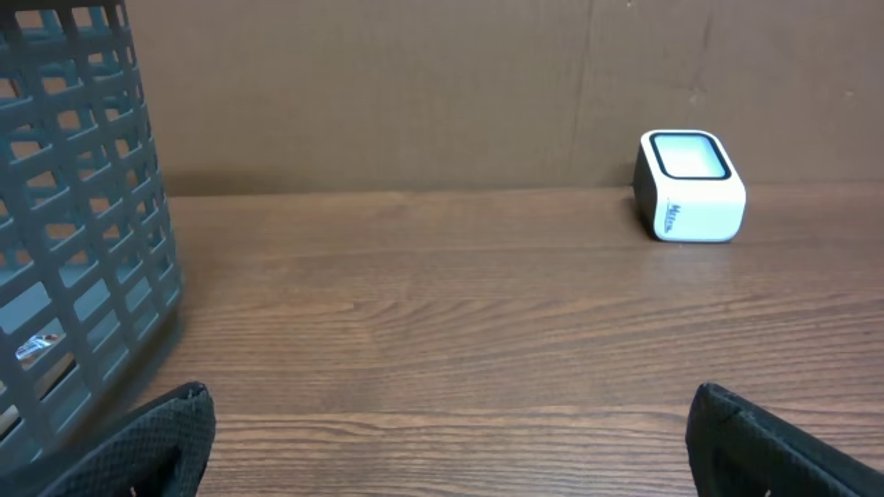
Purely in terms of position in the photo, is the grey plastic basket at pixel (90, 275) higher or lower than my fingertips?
Higher
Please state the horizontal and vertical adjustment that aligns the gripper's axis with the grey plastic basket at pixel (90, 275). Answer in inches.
8.5 inches left, then 2.4 inches down
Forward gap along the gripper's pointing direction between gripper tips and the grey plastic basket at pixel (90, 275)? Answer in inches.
About 6.5 inches
